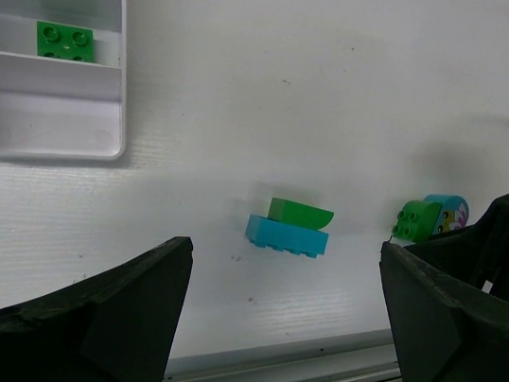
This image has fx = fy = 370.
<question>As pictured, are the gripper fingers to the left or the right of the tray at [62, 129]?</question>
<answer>right</answer>
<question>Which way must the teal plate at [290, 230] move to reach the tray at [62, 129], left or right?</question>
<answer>left</answer>
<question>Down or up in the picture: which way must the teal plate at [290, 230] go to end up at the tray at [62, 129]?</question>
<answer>up</answer>
